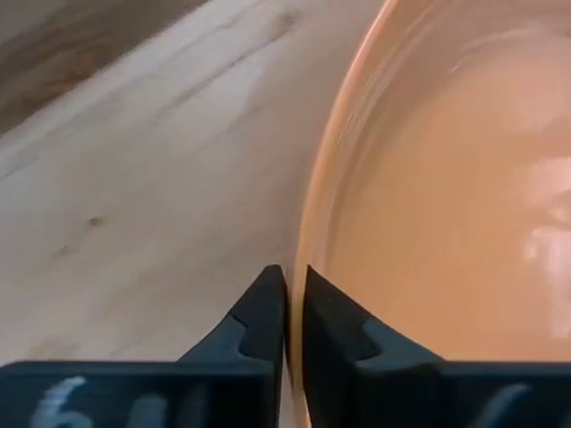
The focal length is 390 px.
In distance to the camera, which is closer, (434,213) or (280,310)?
(280,310)

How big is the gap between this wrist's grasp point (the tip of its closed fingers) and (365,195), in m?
0.038

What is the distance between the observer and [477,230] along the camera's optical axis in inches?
5.57

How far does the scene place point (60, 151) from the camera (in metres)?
0.098

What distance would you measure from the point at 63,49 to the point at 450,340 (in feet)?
0.501

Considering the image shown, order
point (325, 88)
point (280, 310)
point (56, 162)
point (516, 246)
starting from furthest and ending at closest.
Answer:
point (516, 246) → point (325, 88) → point (56, 162) → point (280, 310)

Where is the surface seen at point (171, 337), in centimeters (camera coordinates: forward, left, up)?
(12.0, 3.6, -3.9)

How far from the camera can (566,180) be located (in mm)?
151

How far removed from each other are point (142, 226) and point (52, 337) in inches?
1.60

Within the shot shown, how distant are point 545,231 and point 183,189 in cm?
13.3

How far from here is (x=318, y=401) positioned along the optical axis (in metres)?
0.076

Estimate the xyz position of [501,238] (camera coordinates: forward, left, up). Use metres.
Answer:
(0.145, -0.078, -0.009)

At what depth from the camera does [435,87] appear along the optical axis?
12.9 cm

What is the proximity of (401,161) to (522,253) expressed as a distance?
62 mm

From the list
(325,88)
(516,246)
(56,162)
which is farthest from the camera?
(516,246)

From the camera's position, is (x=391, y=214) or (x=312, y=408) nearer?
(x=312, y=408)

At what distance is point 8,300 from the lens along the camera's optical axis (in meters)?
0.099

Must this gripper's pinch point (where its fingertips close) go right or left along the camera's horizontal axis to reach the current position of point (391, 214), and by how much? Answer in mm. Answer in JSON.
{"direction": "right", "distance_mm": 33}

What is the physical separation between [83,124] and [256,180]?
52 mm

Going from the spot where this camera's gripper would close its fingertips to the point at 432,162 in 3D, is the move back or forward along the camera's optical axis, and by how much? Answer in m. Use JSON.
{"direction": "forward", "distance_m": 0.023}

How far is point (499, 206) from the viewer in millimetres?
143

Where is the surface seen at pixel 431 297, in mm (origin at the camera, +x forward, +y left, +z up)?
(138, -50, -29)

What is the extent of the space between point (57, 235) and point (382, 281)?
10.0 cm

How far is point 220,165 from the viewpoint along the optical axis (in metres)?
0.117

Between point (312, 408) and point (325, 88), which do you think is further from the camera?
point (325, 88)

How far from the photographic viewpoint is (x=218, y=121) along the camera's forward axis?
0.115 m

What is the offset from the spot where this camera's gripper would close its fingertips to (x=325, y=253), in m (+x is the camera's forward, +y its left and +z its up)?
(0.009, -0.011, 0.008)
